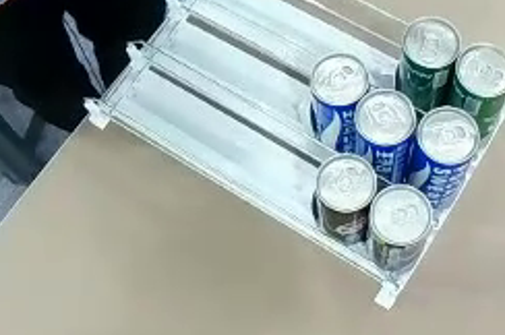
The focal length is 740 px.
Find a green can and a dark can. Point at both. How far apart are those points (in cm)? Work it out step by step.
Green can: at (431, 44), depth: about 61.9 cm
Dark can: at (348, 185), depth: about 61.1 cm
Difference in the image plane: about 14.5 cm
Depth difference = 61.9 - 61.1 = 0.8 cm
Distance = sqrt(difference in the image plane^2 + depth difference^2) = sqrt(14.5^2 + 0.8^2) = 14.5 cm
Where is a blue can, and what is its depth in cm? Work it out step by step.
Position in the image: (385, 112)
Opposite edges: (357, 137), (412, 137)
Apparent span = 412 - 357 = 55 px
Real span: about 4.7 cm
Depth = focal length * real span / apparent span = 740 * 4.7 / 55 = 63.2 cm
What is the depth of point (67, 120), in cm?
137.5
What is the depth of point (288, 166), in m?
0.753
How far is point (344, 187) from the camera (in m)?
0.612
